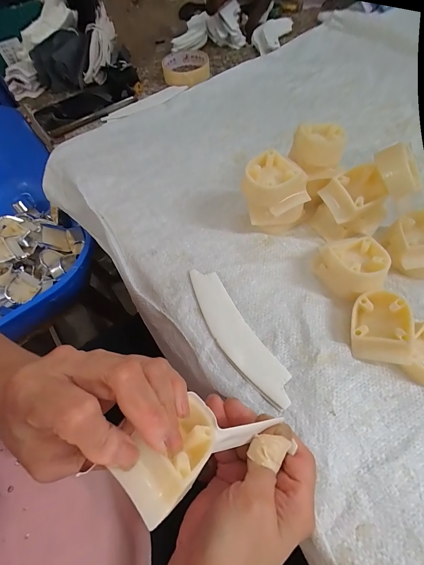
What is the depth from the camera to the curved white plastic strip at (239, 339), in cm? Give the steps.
Opposite edges: (189, 271), (288, 406)
Actual size across the line of sight ≈ 16.5 cm
Size in pixels = √((288 - 189)² + (406 - 271)²) = 167 px
Focal length ≈ 270 px
Distance from the camera = focal length · actual size / size in pixels = 270 · 16.5 / 167 = 26.7 cm
